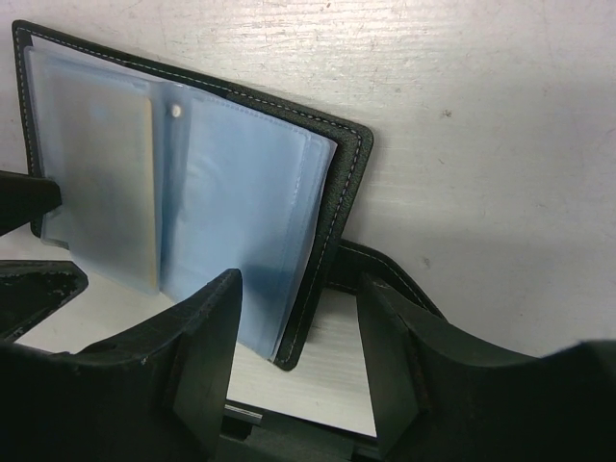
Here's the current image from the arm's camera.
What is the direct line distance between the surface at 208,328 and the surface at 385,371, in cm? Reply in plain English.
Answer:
Approximately 4.8 cm.
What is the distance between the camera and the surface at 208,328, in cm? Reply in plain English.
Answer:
Looks like 9.7 cm.
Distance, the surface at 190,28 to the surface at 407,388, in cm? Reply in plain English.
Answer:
They're about 13.9 cm apart.
